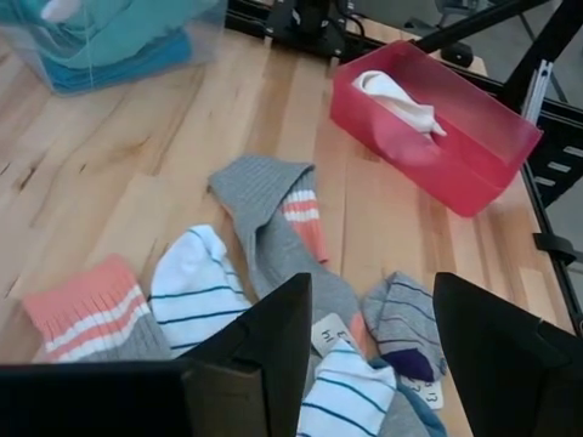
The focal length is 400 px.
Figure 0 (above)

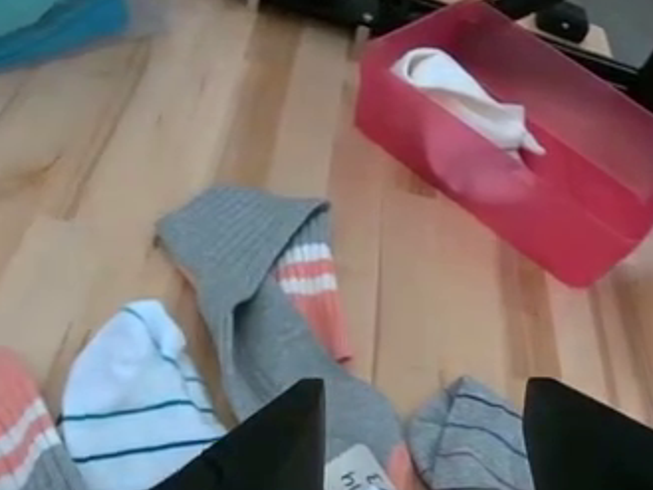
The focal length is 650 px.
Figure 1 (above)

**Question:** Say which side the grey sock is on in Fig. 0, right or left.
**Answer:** Right.

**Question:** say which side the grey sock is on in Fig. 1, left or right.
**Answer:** Right.

